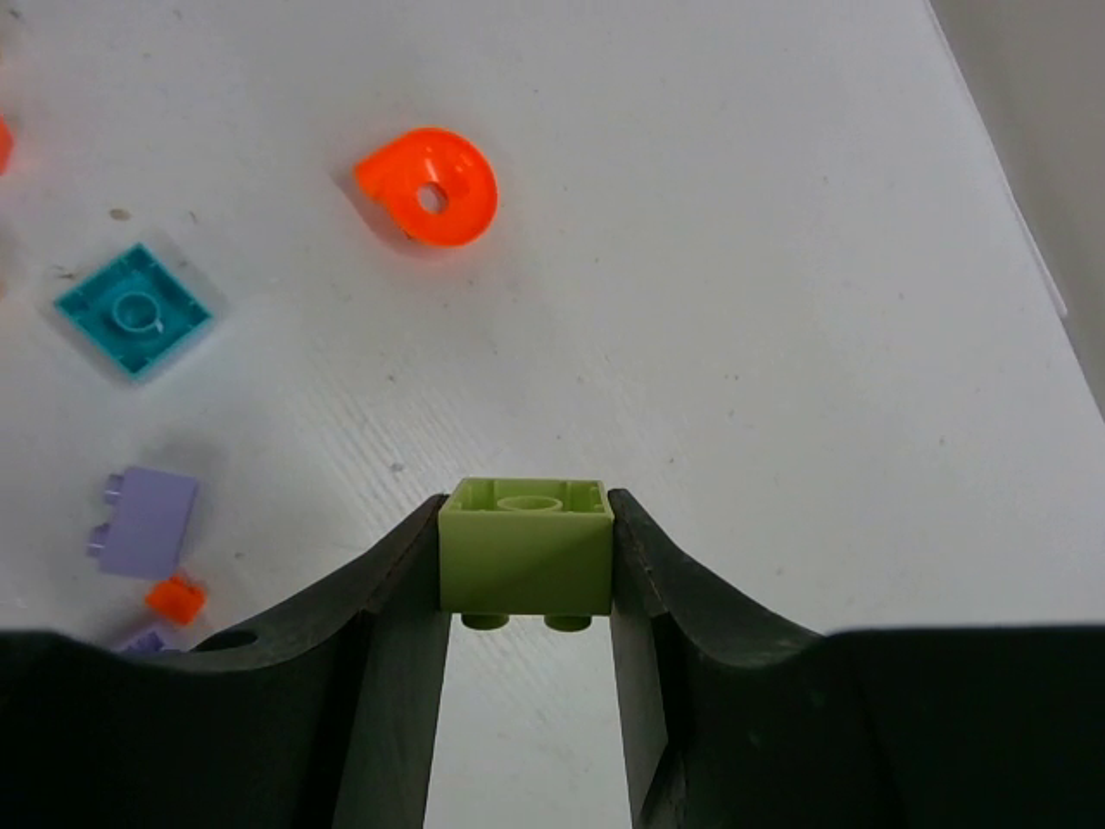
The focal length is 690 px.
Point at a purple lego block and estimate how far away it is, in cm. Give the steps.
Pixel: (140, 543)
Edges: (127, 576), (154, 471)
Size in pixels = √((154 − 127)² + (576 − 471)²) = 108 px
Physical size ≈ 3.1 cm
Depth = focal length × physical size ÷ size in pixels = 690 × 3.1 ÷ 108 = 19.8 cm
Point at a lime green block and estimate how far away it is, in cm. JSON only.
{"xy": [527, 544], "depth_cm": 12.3}
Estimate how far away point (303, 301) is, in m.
0.255
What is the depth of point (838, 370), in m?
0.379
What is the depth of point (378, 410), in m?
0.264
